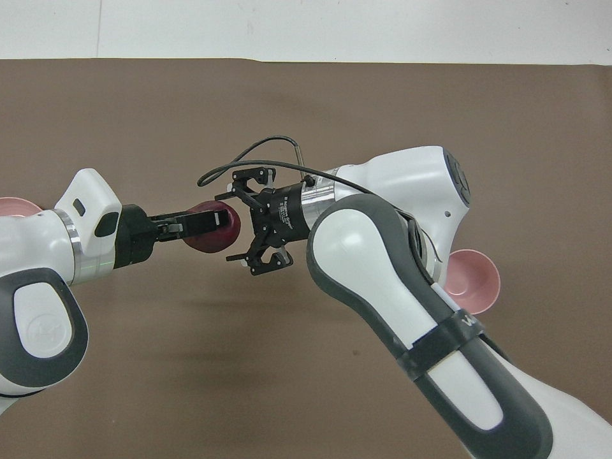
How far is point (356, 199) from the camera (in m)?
0.406
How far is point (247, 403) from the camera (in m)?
0.831
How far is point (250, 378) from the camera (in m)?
0.845
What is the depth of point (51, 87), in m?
0.924
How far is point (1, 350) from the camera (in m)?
0.387
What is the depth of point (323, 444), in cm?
82.4
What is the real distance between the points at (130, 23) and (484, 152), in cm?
79.9
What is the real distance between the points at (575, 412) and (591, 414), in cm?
2.2
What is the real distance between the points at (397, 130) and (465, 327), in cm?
64.9
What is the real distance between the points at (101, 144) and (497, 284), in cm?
82.9
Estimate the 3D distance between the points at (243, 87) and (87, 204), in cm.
54.6
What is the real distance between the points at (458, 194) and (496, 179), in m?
0.524
